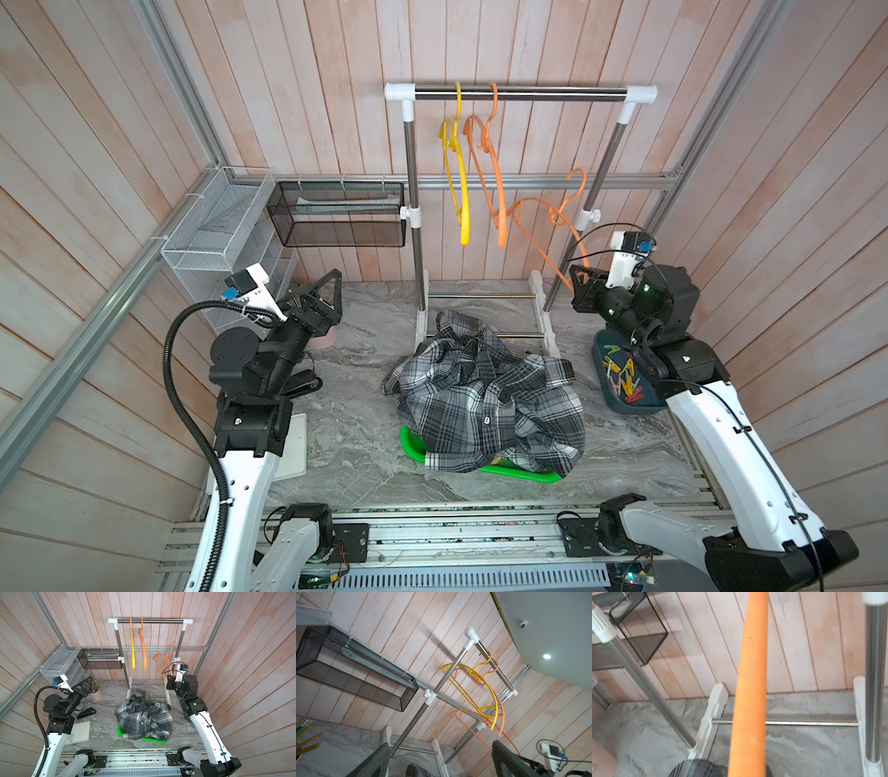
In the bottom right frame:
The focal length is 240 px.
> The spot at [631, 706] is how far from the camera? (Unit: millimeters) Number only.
901
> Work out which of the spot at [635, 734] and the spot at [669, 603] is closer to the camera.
spot at [669, 603]
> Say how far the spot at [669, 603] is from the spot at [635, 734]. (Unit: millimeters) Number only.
414
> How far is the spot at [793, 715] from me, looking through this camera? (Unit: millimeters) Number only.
629
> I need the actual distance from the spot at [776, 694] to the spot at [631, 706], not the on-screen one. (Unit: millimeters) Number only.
535
